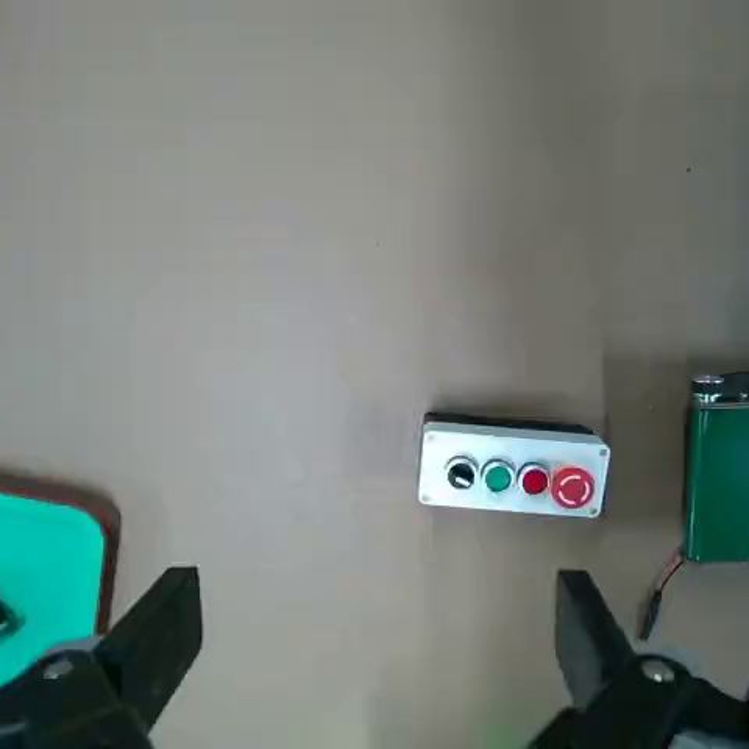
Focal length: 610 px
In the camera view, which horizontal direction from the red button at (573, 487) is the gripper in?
Left.
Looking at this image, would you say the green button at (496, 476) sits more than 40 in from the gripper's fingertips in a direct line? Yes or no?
No.
